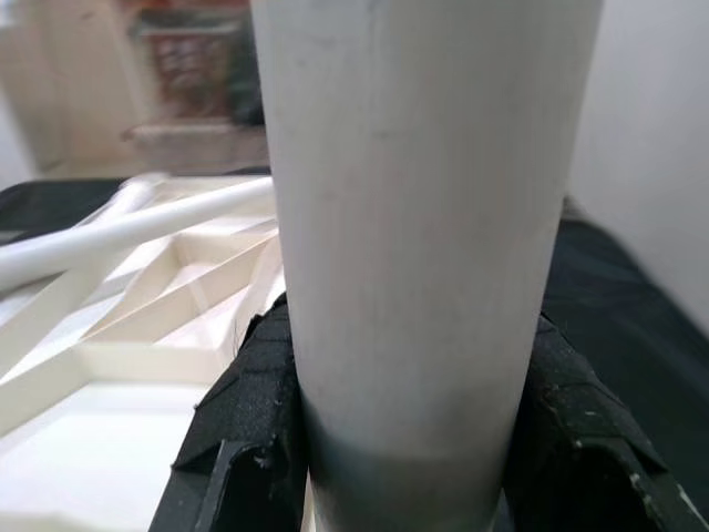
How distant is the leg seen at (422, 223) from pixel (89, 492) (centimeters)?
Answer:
22.6cm
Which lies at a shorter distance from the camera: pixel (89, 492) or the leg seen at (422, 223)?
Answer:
the leg seen at (422, 223)
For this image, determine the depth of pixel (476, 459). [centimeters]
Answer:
6.3cm
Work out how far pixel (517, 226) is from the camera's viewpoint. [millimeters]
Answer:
51mm
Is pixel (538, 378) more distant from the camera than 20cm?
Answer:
no
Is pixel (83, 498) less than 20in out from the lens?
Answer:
yes
